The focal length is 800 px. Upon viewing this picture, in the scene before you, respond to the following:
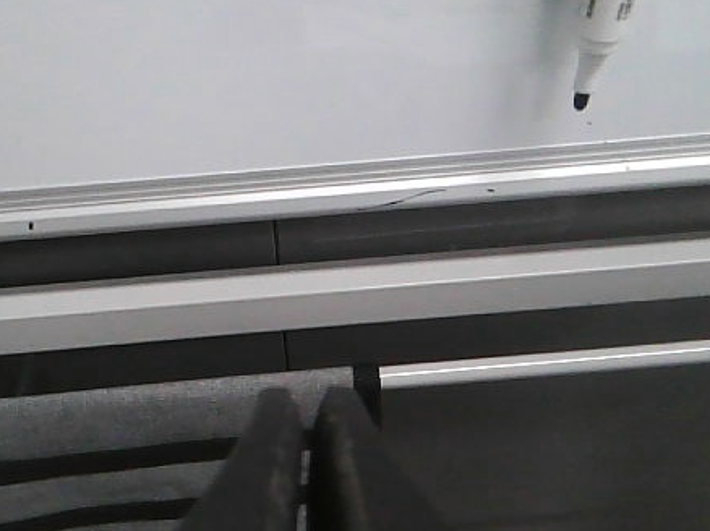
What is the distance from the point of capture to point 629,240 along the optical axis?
0.333 meters

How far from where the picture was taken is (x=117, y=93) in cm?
25.9

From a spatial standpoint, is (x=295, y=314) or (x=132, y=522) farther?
(x=132, y=522)

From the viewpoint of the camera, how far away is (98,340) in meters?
0.318

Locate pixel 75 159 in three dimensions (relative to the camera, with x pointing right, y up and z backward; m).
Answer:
(-0.098, 0.037, -0.273)

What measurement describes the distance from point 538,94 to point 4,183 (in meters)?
0.190

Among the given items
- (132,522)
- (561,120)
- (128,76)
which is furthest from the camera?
(132,522)

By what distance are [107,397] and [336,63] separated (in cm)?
18.0

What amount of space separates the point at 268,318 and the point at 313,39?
11.7cm

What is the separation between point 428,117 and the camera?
0.278 meters

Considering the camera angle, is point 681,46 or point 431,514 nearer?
point 431,514

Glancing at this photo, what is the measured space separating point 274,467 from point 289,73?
0.194 meters

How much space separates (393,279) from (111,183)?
0.378 feet

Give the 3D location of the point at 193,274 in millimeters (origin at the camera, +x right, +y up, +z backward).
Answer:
(-65, -4, -320)

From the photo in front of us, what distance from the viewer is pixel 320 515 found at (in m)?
0.095

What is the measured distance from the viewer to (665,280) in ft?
1.087

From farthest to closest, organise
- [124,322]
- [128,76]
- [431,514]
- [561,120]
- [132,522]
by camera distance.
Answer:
1. [132,522]
2. [124,322]
3. [561,120]
4. [128,76]
5. [431,514]

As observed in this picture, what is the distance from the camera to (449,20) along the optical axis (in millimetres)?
257

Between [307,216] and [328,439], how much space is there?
20.2cm

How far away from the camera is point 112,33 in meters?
0.247

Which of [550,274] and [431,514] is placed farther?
[550,274]

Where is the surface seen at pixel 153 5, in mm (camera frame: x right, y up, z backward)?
(-63, 81, -243)

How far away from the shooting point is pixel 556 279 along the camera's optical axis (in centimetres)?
32.5
